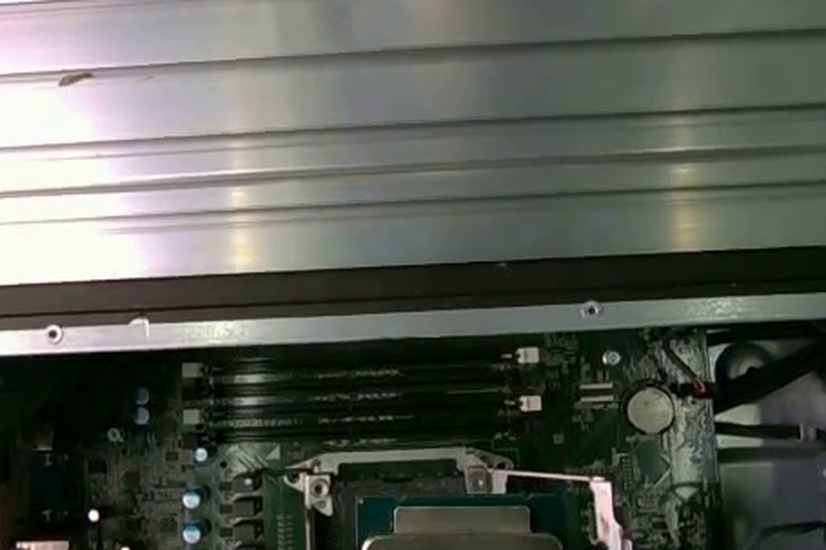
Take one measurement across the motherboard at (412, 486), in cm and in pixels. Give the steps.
Physical size ≈ 28.3 cm
Edge pixels: (88, 505), (715, 470)
Size in pixels = √((715 − 88)² + (505 − 470)²) = 628 px
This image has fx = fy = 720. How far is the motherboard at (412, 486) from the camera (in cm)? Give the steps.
Depth = focal length × physical size / size in pixels = 720 × 28.3 / 628 = 32.4 cm
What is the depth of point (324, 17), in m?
0.378
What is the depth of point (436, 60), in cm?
37.3
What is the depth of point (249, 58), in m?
0.377
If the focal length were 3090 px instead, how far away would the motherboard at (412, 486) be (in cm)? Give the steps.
Depth = focal length × physical size / size in pixels = 3090 × 28.3 / 628 = 139.2 cm
